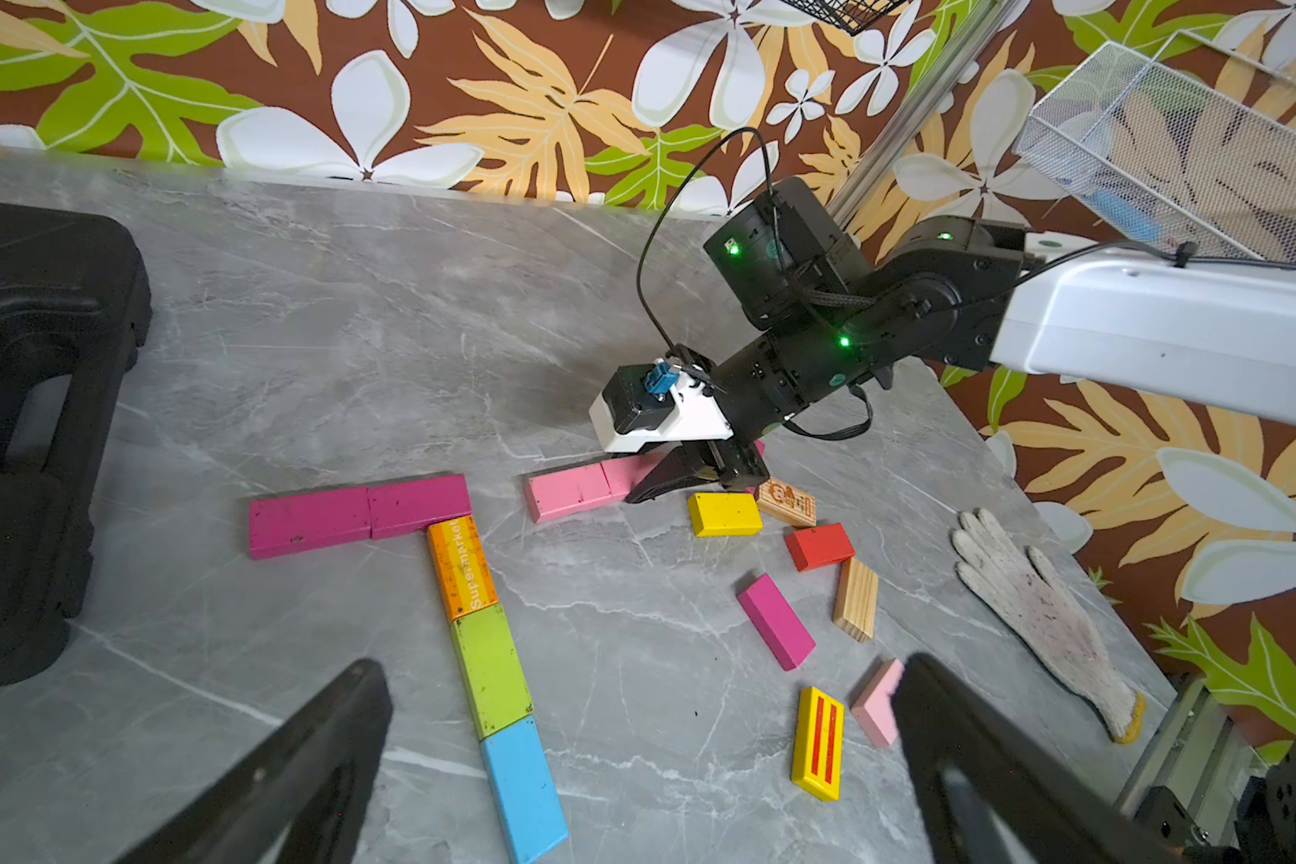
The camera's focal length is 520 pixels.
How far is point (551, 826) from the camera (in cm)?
27.0
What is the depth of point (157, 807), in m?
0.228
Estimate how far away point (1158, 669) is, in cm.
57.1
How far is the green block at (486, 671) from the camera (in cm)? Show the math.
Physical span ≈ 3.1 cm
Edges: (465, 678), (519, 662)
Span in the image = √((519 - 465)² + (678 - 662)²) = 56 px
Distance = focal length · physical span / span in the image = 520 · 3.1 / 56 = 28.8 cm
